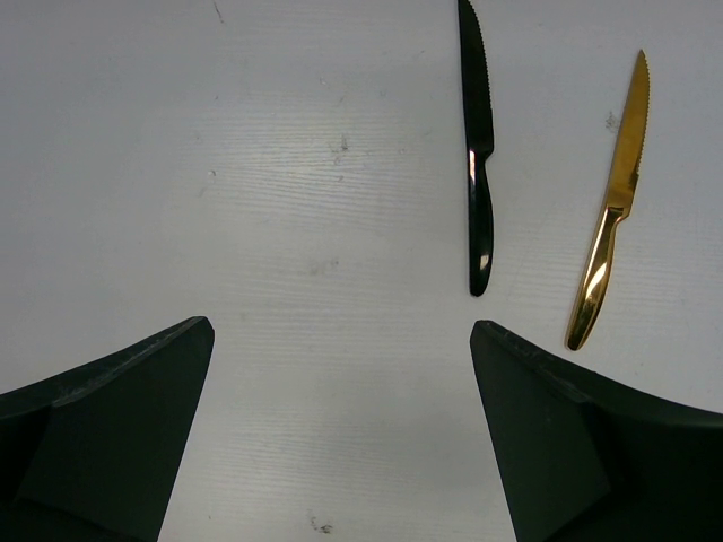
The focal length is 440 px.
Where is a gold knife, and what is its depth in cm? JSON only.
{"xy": [628, 147], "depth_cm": 30.9}
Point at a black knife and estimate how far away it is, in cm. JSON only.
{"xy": [476, 79], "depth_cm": 30.8}
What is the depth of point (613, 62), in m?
0.309
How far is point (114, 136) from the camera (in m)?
0.318
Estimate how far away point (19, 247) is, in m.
0.320
